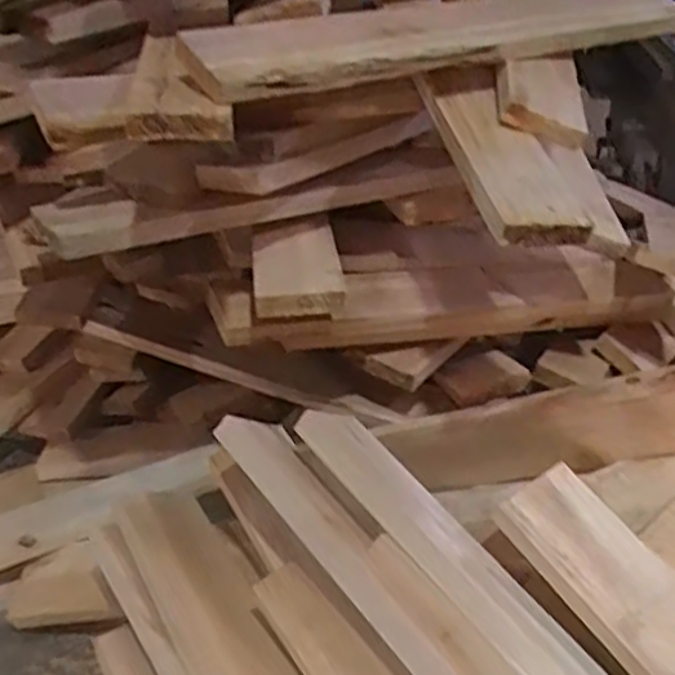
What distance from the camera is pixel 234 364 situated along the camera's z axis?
90.3 centimetres

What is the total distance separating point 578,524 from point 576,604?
0.055 meters

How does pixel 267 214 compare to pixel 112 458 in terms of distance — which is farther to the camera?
pixel 112 458

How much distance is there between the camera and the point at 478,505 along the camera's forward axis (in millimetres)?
637

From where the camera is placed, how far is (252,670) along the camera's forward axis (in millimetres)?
552

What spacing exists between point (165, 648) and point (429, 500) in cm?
21.0

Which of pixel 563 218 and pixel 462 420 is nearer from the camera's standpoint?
pixel 563 218

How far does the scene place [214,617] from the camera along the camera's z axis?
0.587m

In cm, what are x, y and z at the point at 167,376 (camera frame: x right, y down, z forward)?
(-19.0, 4.3, 91.5)

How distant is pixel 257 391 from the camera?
88.4 cm

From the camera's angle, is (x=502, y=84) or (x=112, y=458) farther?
(x=112, y=458)

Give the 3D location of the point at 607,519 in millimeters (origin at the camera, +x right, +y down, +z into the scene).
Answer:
(186, 125, 568)

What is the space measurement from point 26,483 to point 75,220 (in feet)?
1.198

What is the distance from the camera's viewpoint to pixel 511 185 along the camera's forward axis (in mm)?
582

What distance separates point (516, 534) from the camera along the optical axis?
1.827ft

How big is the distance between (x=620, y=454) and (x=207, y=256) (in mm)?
446

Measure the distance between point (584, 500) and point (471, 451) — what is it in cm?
15.7

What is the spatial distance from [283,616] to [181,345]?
44.4 cm

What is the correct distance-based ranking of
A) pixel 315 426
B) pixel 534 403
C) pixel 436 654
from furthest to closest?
pixel 534 403 > pixel 315 426 > pixel 436 654

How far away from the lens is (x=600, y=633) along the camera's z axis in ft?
1.719

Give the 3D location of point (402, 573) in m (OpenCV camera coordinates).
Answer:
(0.043, 0.156, 0.544)

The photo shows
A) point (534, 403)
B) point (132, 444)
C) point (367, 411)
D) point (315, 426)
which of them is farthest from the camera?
point (132, 444)

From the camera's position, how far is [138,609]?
1.930ft
